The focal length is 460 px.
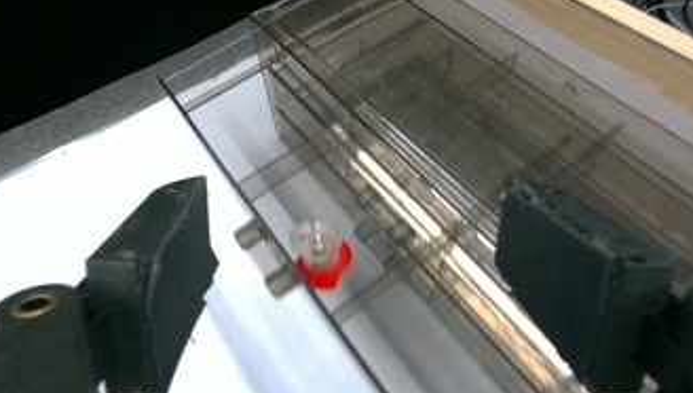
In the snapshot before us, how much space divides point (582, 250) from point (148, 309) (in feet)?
0.219

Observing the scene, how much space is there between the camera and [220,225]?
290 millimetres

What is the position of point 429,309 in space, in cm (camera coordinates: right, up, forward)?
(4.5, -6.1, 25.6)

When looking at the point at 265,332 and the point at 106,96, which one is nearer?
the point at 265,332

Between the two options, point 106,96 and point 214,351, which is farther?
point 106,96

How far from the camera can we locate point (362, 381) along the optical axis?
0.779 feet

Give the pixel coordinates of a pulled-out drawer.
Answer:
(218,138)

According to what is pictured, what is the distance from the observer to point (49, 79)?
108.2 centimetres

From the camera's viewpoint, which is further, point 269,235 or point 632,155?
point 632,155

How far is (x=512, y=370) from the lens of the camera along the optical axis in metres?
0.229

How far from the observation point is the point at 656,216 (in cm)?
20.9

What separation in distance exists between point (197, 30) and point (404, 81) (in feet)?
3.768

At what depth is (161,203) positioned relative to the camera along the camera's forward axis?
0.082 metres

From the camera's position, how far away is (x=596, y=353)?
0.238 feet

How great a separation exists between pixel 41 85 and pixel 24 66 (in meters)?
0.071

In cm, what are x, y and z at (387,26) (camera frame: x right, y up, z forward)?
(2.4, 9.9, 26.6)

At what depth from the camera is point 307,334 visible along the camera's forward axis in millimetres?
251
